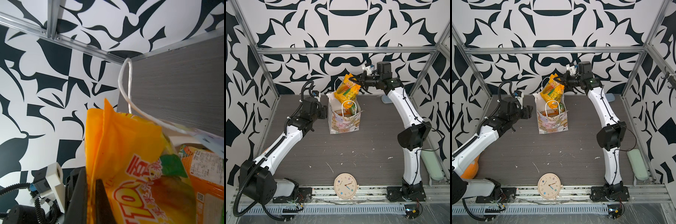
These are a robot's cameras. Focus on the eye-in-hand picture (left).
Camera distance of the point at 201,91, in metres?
about 0.373 metres
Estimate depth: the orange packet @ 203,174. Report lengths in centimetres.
about 23.6 centimetres
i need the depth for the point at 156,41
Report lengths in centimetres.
about 49.7 centimetres
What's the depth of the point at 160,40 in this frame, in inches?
about 19.1 inches
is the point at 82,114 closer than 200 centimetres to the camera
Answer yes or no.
yes
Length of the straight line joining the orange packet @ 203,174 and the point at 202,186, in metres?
about 0.018 metres
